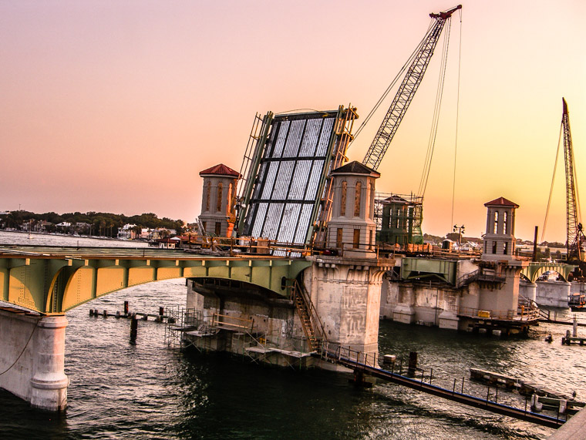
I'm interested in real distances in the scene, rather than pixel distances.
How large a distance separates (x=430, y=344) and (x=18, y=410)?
122 feet

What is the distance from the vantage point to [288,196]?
156 feet

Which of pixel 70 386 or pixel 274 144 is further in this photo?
pixel 274 144

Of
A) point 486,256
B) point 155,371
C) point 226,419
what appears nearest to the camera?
point 226,419

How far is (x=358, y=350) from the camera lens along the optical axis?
37.6m

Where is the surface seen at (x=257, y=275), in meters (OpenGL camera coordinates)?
(-2.34, -3.63, -37.06)

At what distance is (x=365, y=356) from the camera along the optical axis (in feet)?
115

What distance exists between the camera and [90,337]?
1823 inches

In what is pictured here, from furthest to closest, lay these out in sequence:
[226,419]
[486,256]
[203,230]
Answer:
[486,256], [203,230], [226,419]

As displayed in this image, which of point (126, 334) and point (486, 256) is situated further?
point (486, 256)

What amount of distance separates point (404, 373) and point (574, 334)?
108 feet

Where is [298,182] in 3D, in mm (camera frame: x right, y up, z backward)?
(421, 3173, -47594)

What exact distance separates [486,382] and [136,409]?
76.6 ft

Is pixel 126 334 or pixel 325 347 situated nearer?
pixel 325 347

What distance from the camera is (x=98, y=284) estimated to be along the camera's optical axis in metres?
27.9

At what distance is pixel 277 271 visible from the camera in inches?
1518

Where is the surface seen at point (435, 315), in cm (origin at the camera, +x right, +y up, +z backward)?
(1647, -1107, -6562)

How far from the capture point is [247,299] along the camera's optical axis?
137 ft

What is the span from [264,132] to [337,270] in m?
18.4

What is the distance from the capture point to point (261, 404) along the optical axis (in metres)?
30.8

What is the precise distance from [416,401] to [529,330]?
3927 cm

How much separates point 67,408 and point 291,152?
28265 mm

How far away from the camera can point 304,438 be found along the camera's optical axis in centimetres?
2656
